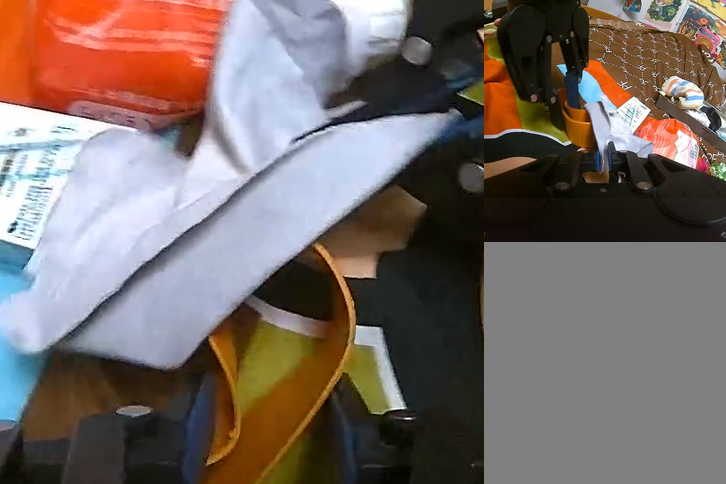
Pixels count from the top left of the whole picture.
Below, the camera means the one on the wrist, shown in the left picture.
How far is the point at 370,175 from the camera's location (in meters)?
0.156

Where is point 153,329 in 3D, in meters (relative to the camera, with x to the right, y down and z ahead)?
(-0.022, 0.022, 0.156)

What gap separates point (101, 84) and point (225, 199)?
8.4cm

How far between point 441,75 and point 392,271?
6.2 cm

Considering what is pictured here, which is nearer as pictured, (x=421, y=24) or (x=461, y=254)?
(x=421, y=24)

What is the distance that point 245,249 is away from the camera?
6.06 inches

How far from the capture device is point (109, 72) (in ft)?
0.674

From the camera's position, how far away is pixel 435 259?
0.188 metres

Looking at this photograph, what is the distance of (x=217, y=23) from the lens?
7.66 inches

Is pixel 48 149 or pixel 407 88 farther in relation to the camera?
pixel 48 149

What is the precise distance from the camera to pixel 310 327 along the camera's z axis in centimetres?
18.2

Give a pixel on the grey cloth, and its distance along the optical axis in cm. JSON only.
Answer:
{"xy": [179, 239], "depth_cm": 15.6}

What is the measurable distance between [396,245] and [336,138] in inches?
1.96

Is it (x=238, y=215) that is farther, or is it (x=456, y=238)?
(x=456, y=238)

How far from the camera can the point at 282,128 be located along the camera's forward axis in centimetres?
16.7

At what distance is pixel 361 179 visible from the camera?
0.510 feet

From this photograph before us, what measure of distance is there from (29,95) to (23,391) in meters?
0.115

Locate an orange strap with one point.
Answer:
(263, 466)

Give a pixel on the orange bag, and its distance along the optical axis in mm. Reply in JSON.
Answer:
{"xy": [129, 13], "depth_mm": 193}

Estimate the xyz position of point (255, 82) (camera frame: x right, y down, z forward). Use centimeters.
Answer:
(0.3, -4.5, 17.3)
